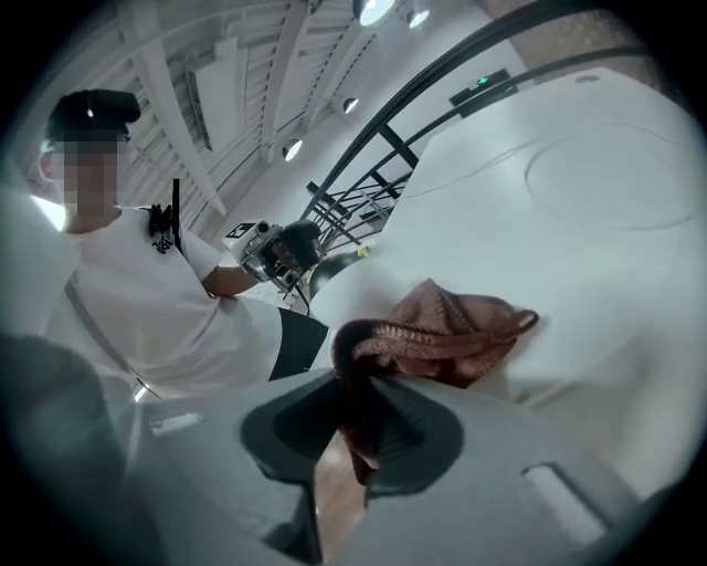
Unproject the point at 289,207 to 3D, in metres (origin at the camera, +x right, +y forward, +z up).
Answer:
(-1.742, 4.007, 2.070)

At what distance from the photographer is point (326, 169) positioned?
4182mm

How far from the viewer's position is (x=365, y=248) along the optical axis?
2000 mm

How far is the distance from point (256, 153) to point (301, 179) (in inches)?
52.52

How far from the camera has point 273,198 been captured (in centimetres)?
378.5

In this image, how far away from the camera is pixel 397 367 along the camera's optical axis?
0.317 feet

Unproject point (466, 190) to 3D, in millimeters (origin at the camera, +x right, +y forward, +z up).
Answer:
(159, 196, 137)

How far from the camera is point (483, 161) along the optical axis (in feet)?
0.626

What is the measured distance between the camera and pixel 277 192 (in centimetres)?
380.6

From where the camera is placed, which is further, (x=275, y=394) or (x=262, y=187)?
(x=262, y=187)

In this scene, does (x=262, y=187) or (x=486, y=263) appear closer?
(x=486, y=263)

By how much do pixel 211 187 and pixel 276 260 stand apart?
134.79 inches

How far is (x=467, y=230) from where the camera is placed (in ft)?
0.550

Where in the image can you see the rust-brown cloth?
[442, 332]

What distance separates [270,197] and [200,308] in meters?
4.528

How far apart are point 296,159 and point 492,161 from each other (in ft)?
17.146

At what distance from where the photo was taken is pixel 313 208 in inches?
77.02

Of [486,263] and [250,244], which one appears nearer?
[486,263]
